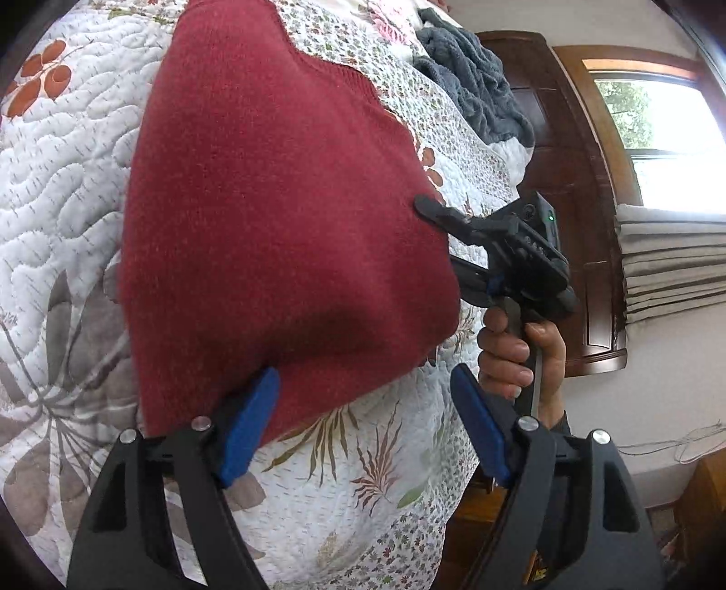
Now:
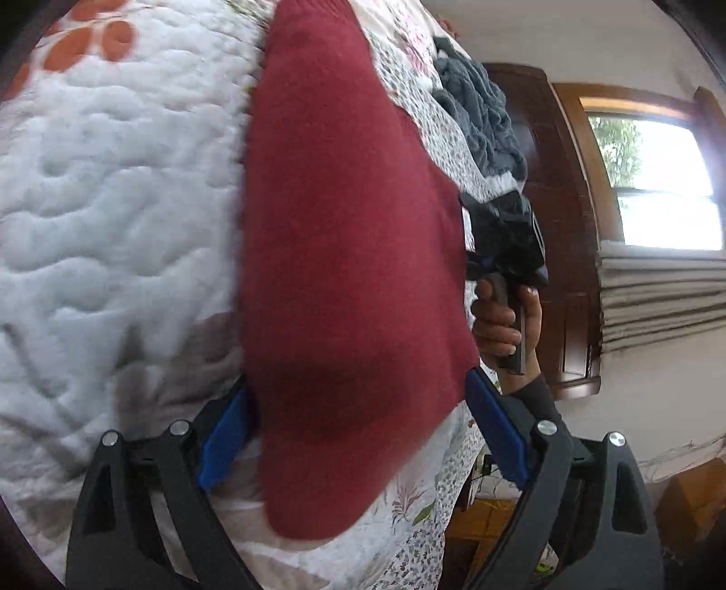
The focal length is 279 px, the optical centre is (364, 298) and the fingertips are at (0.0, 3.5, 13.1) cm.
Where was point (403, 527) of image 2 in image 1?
[384, 509]
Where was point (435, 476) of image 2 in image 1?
[421, 457]
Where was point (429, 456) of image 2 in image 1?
[405, 432]
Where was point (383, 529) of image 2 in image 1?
[334, 506]
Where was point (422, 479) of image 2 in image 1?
[400, 457]
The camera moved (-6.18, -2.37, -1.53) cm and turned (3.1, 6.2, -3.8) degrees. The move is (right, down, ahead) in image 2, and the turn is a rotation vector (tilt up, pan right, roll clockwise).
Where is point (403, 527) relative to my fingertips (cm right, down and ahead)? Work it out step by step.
In image 1: (384, 509)
Lens distortion: too large to triangulate
Depth by eye ≈ 21.4 cm
Right of the camera ≈ 4.1 cm
Down from the camera ≈ 23.7 cm
From the fingertips = (right, down, depth) - fingertips = (4.1, 23.7, 21.4) - (0.0, 3.5, 13.1) = (4.1, 20.2, 8.3) cm
Would closing now pinch that exact spot? no
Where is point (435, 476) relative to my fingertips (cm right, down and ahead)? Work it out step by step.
In image 1: (421, 457)
Lens distortion: too large to triangulate
Depth by eye ≈ 27.3 cm
Right of the camera ≈ 8.4 cm
Down from the camera ≈ 21.1 cm
From the fingertips = (right, down, depth) - fingertips = (8.4, 21.1, 27.3) - (0.0, 3.5, 13.1) = (8.4, 17.6, 14.2) cm
Would closing now pinch that exact spot? no
